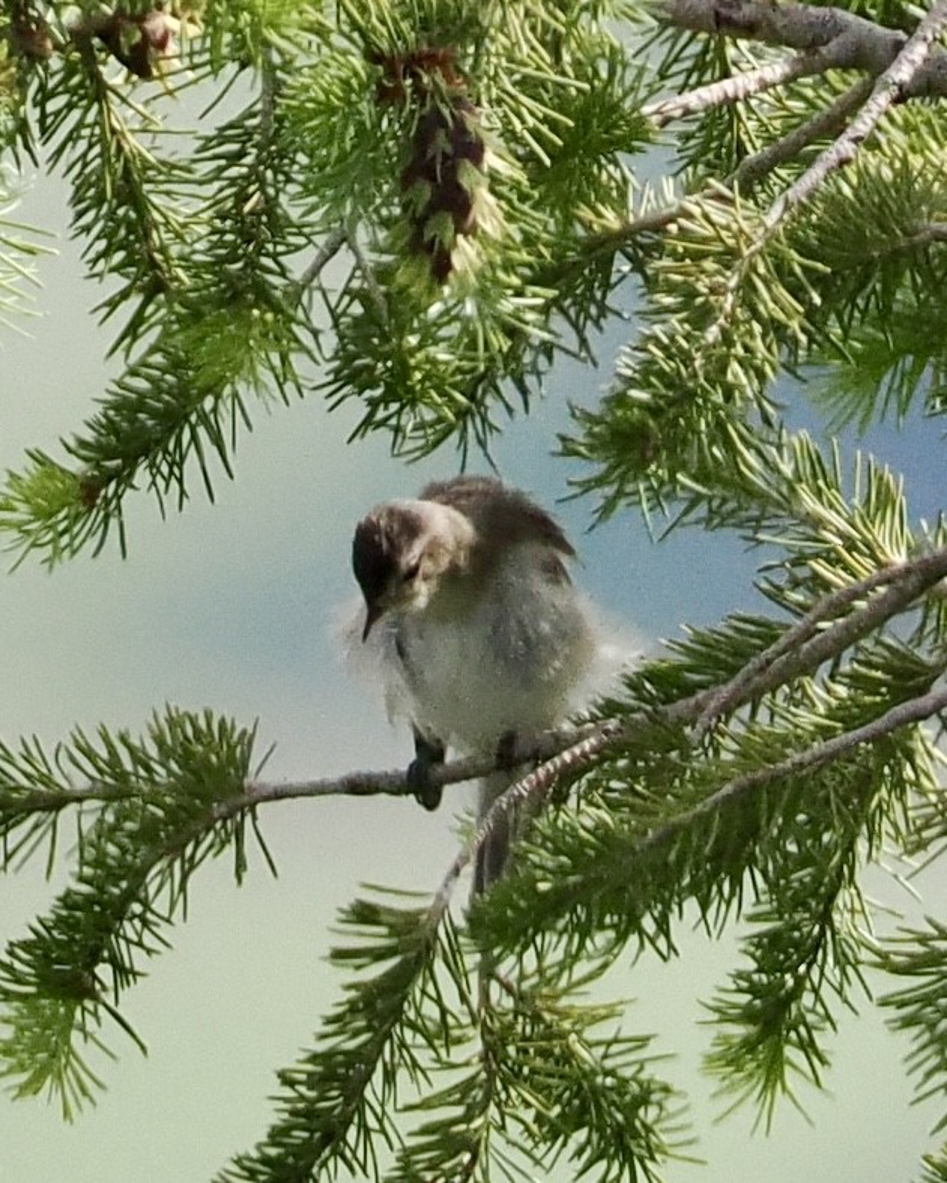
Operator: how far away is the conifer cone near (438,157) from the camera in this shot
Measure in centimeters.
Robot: 70.7 centimetres
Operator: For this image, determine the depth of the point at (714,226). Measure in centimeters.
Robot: 75.6 centimetres
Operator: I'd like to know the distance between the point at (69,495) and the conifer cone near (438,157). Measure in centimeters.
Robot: 20.1 centimetres
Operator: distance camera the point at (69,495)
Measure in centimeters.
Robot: 84.5 centimetres
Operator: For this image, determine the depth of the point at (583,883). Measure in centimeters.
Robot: 70.7 centimetres
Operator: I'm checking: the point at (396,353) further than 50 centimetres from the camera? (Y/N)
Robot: Y
